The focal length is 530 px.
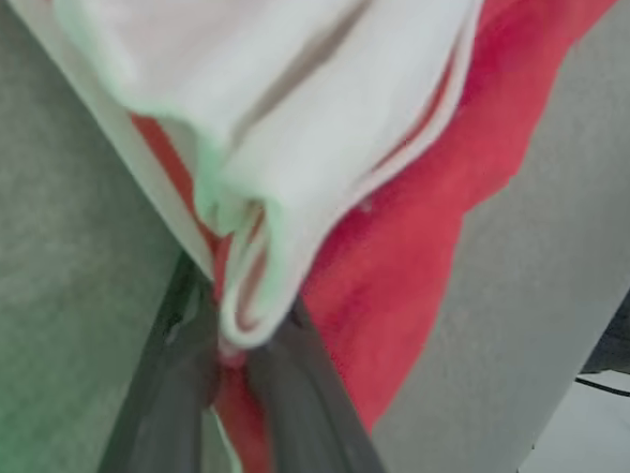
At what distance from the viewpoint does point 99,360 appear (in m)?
0.111

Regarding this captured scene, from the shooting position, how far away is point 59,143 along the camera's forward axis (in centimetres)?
10.1

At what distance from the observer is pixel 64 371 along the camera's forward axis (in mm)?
107

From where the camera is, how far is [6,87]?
0.094 m

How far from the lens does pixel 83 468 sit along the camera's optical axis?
4.41 inches

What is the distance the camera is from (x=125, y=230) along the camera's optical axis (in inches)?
4.42

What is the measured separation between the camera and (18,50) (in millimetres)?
94

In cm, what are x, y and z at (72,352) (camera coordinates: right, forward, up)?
(-5.0, 10.7, -2.4)

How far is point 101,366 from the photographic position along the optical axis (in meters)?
0.112

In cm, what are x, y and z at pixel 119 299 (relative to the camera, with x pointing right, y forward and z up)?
(-4.2, 11.3, -1.4)

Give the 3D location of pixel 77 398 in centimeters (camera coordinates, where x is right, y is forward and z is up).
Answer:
(-4.9, 10.9, -3.4)

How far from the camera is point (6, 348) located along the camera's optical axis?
9.9 cm
